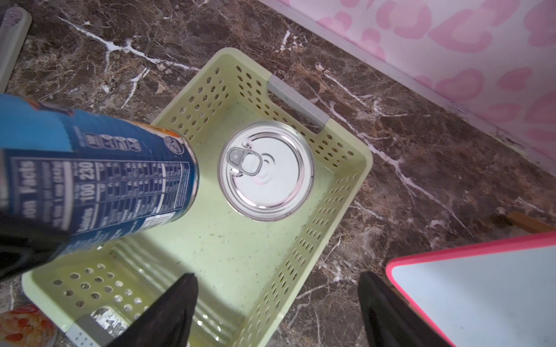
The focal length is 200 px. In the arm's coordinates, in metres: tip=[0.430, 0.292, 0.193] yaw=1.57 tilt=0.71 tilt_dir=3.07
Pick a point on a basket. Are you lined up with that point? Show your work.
Basket: pixel (252, 260)
Going straight down, the gripper lands at: (269, 246)
Gap right in the image ≈ -0.023 m
Gap up in the image ≈ -0.017 m
Image right, in the arm's axes = (cos(yaw), sin(yaw)) = (cos(1.57), sin(1.57)) = (0.001, 1.000)
Image up, in the arm's axes = (-sin(yaw), cos(yaw)) = (-1.000, 0.001)
Move = gap right * image right + gap up * image up = -0.023 * (0.001, 1.000) + (-0.017) * (-1.000, 0.001) = (0.017, -0.023) m
New position = tip + move = (0.430, 0.292) + (0.017, -0.023) = (0.447, 0.269) m
Length of the move = sqrt(0.017^2 + (-0.023)^2) = 0.029 m
Lined up (within 0.02 m)? 0.029 >= 0.02, so no
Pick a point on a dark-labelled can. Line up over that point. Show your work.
Dark-labelled can: pixel (101, 176)
Going straight down, the gripper lands at: (269, 246)
Gap right in the image ≈ -0.081 m
Gap up in the image ≈ 0.046 m
Image right, in the arm's axes = (cos(yaw), sin(yaw)) = (cos(1.57), sin(1.57)) = (0.001, 1.000)
Image up, in the arm's axes = (-sin(yaw), cos(yaw)) = (-1.000, 0.001)
Move = gap right * image right + gap up * image up = -0.081 * (0.001, 1.000) + 0.046 * (-1.000, 0.001) = (-0.046, -0.081) m
New position = tip + move = (0.430, 0.292) + (-0.046, -0.081) = (0.384, 0.211) m
Length of the move = sqrt((-0.046)^2 + (-0.081)^2) = 0.093 m
Already lined up (within 0.02 m)? 0.093 >= 0.02, so no
